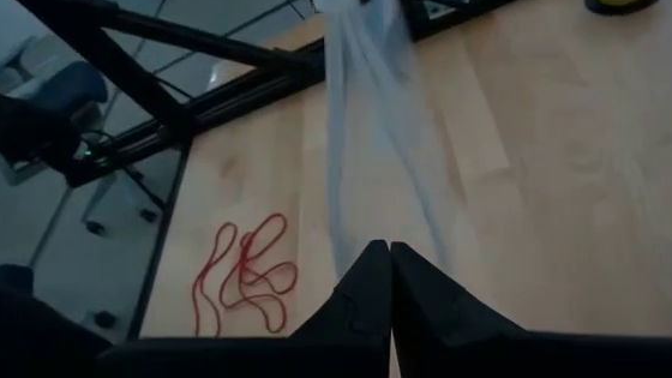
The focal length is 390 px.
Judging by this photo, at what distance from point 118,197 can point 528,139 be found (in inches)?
83.47

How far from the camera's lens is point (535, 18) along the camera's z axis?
42.1 centimetres

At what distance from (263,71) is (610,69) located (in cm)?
43.1

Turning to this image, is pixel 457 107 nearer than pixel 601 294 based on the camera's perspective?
No

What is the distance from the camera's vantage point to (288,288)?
37.6 cm

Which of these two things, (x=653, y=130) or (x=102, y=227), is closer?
(x=653, y=130)

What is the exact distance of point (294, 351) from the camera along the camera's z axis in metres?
0.035

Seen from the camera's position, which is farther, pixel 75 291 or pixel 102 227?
pixel 102 227

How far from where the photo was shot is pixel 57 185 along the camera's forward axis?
8.006 feet

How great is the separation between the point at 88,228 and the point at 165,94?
5.556 ft

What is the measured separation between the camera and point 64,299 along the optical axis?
1746 millimetres

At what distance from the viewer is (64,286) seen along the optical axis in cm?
180.0

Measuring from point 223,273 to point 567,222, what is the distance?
0.334 metres

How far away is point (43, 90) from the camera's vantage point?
55.33 inches

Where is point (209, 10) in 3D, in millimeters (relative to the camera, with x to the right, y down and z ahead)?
(-953, -1348, 2963)

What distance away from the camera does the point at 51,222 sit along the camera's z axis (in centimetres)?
220.1

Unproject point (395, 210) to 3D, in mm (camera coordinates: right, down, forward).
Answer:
(56, 20, 367)
